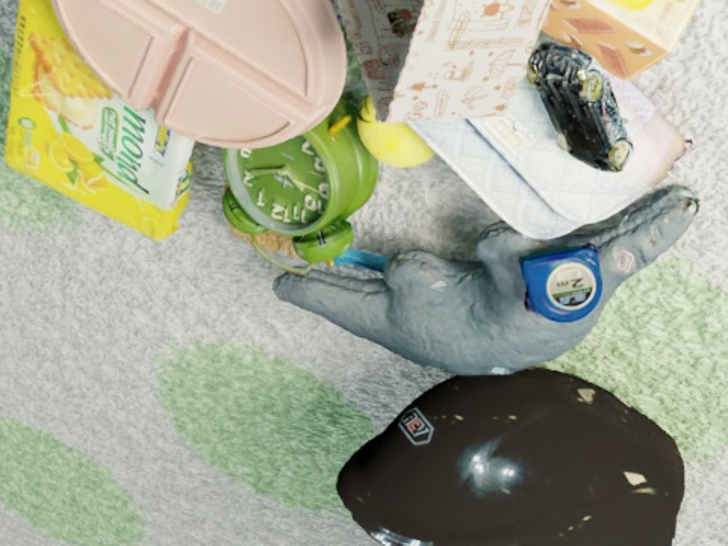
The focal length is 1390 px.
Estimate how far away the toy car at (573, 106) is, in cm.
85.7
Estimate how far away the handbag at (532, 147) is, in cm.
93.6
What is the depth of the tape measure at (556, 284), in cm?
98.1
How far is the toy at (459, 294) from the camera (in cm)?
106.8
